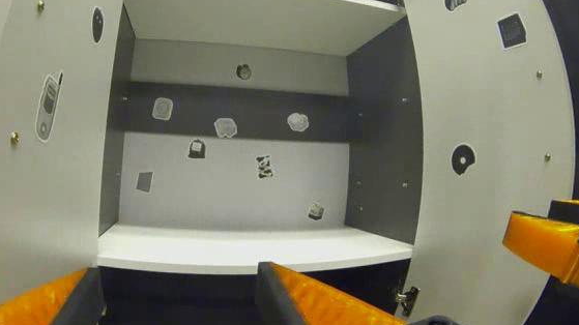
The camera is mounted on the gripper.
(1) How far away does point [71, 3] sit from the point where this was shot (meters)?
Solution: approximately 0.193 meters
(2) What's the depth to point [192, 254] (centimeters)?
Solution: approximately 44.6 centimeters
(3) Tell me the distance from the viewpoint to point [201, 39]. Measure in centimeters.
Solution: approximately 63.9 centimeters
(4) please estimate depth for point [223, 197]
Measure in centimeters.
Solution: approximately 69.4 centimeters
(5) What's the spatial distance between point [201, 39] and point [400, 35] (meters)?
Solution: approximately 0.410 meters
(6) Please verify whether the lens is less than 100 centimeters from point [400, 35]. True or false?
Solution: true
